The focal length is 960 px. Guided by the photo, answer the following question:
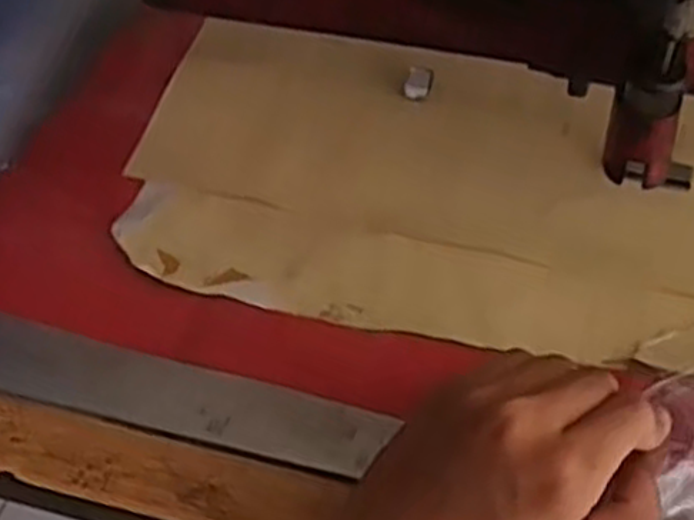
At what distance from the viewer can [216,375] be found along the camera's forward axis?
413 millimetres

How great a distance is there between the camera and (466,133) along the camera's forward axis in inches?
19.59

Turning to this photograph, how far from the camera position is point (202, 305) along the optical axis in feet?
1.42

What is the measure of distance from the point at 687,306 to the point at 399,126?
0.575 feet

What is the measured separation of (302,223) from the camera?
46.7cm

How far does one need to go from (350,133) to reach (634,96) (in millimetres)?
177

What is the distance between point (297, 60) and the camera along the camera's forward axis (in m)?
0.53

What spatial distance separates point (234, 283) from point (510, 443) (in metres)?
0.18

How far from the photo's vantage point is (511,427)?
1.008ft

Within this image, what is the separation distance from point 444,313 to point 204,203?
0.434ft

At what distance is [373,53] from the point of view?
0.53 meters

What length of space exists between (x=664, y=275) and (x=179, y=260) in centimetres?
22.4

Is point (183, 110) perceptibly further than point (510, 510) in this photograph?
Yes

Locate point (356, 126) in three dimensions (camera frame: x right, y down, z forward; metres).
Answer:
(0.005, -0.070, 0.504)

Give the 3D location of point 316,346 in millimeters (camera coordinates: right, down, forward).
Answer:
(-13, 38, 418)

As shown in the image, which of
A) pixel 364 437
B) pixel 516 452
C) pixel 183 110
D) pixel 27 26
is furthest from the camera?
pixel 183 110

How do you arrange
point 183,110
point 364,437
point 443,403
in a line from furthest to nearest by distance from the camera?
point 183,110 > point 364,437 > point 443,403

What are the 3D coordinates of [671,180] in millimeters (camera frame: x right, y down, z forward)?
(158, -39, 460)

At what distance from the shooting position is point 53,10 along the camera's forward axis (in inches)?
18.23

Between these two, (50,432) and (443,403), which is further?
(50,432)

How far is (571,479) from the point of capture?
0.30 m

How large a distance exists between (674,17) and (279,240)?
212mm

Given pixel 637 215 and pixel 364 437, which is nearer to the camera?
pixel 364 437
